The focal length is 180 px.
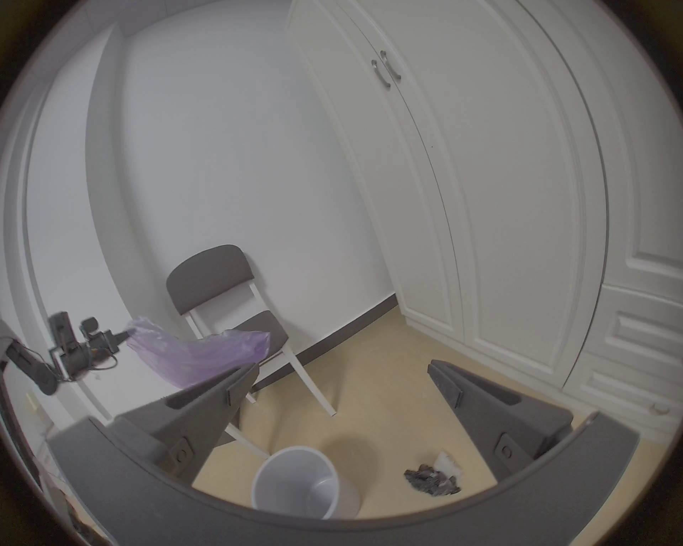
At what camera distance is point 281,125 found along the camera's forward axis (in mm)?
778

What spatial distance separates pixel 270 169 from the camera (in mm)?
800

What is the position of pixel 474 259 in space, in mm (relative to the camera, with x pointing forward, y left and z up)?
(448, -378, 41)

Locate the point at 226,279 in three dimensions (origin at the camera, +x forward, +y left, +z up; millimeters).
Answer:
(731, 500, -26)

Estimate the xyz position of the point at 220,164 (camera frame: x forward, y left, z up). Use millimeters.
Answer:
(702, 574, 525)

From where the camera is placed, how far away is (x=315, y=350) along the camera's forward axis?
1023 millimetres

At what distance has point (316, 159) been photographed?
879 mm

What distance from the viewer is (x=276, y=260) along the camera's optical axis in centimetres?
87.8

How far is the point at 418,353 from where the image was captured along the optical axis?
2.581 feet

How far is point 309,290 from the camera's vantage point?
3.170 feet

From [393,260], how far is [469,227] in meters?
0.41

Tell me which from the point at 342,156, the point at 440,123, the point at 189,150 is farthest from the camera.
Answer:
the point at 342,156

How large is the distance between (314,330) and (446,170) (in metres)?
0.95

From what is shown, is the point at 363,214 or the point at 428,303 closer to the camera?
the point at 428,303

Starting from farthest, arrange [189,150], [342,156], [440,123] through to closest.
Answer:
[342,156], [189,150], [440,123]

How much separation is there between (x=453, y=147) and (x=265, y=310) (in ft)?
2.96

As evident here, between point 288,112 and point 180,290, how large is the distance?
103.5 cm

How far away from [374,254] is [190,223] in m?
0.99

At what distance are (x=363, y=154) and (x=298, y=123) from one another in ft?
1.65

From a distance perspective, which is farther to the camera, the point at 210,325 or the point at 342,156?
the point at 342,156

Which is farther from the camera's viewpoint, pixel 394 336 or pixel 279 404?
pixel 394 336

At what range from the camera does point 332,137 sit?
0.89 meters

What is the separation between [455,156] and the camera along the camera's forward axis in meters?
0.35
